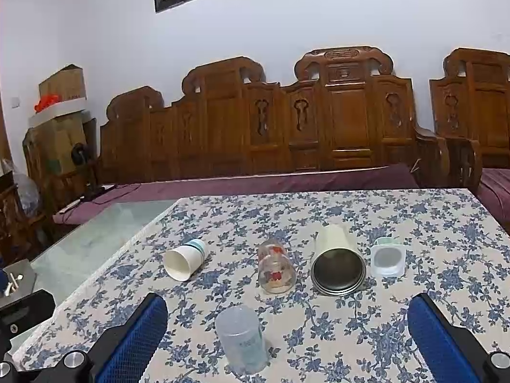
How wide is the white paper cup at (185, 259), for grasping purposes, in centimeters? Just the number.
6.3
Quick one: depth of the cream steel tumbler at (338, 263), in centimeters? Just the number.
49.4
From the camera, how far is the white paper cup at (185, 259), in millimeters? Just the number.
551
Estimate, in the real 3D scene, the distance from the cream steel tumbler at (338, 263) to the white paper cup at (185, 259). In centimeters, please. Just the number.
28.9
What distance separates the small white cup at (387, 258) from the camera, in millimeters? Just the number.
502
